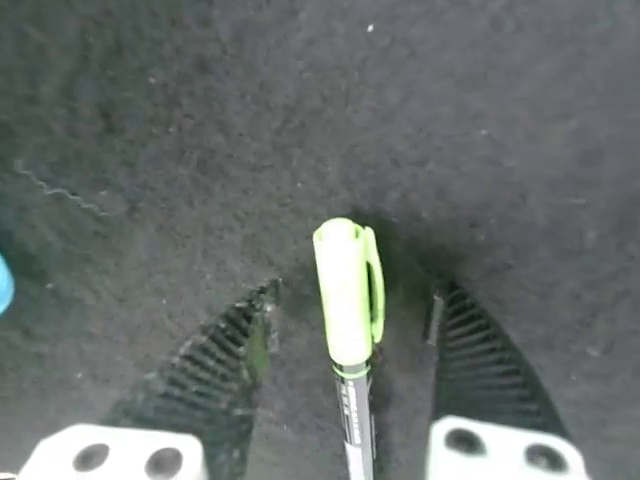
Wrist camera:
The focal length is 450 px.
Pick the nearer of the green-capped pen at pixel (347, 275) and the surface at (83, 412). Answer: I'd say the green-capped pen at pixel (347, 275).
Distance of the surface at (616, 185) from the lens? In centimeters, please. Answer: It's about 10 cm away.
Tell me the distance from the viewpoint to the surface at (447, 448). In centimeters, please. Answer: About 8 cm.
